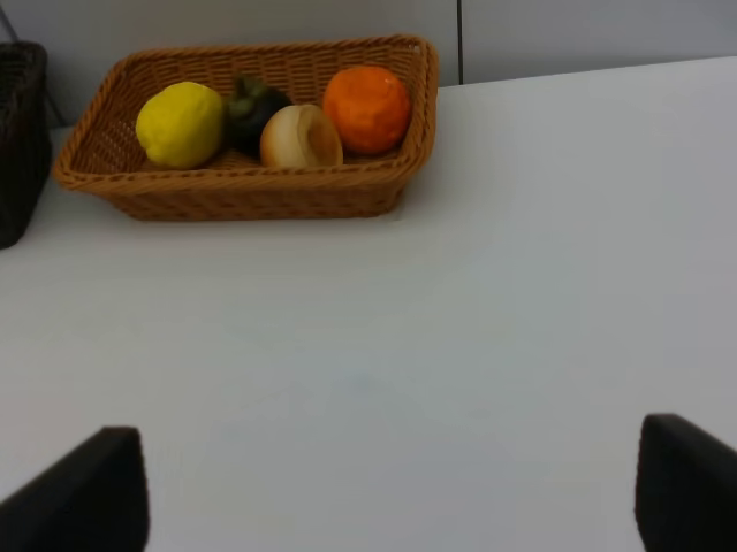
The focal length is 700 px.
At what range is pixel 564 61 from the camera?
67.2 cm

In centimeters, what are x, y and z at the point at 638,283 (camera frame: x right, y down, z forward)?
(18.4, 0.4, 48.7)

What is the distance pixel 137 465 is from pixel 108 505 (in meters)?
0.01

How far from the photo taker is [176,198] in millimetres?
536

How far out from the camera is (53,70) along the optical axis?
69.6 cm

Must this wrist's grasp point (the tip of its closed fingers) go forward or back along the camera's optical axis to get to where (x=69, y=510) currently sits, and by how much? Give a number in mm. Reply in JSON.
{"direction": "back", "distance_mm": 26}

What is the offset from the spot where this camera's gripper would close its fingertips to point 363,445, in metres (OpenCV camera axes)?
(-0.007, 0.072, 0.302)

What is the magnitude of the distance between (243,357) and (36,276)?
19.4 cm

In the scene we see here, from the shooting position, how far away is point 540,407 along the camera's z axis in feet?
1.41

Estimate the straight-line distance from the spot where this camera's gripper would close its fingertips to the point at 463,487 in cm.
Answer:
29.7

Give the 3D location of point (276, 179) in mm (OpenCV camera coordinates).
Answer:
(-68, -70, 504)

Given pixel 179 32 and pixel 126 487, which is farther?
pixel 179 32

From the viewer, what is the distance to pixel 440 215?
21.72 inches

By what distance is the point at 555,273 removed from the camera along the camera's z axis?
0.50m

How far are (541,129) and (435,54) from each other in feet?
0.37

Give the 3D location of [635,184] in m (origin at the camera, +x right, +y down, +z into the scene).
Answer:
(0.207, -0.073, 0.554)

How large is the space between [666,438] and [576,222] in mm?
443

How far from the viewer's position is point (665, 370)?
17.24 inches

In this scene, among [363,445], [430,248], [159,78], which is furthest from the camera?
[159,78]

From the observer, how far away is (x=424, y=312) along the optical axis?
48.8cm

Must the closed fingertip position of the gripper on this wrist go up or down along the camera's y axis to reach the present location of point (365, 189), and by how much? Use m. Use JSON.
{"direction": "up", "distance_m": 0.094}

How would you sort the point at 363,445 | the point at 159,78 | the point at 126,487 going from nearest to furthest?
the point at 126,487 < the point at 363,445 < the point at 159,78

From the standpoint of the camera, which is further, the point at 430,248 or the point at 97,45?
the point at 97,45

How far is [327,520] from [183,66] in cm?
44.2

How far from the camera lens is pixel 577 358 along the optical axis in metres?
0.45

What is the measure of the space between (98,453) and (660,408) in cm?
38.5

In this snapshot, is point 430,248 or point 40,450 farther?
point 430,248
